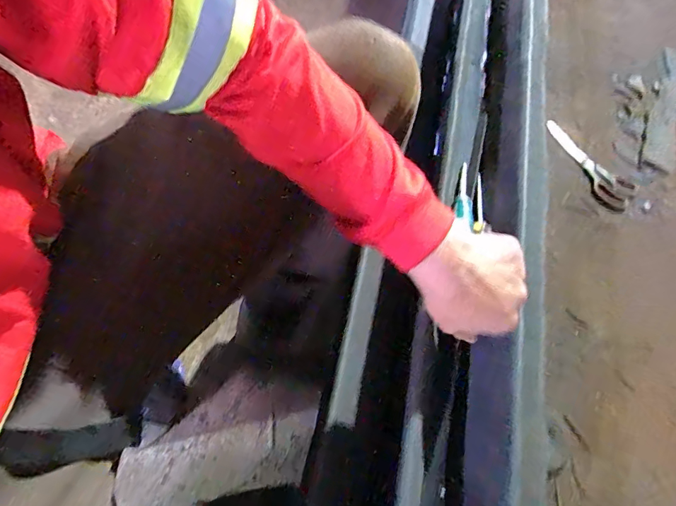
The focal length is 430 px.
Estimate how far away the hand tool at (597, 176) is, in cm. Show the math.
Edge pixels: (545, 124), (634, 194)
True size across the view: about 22.8 cm
Size in the image = sqrt((634 - 545)^2 + (194 - 124)^2) = 113 px
Distance = focal length * true size / size in the image = 430 * 22.8 / 113 = 86.8 cm
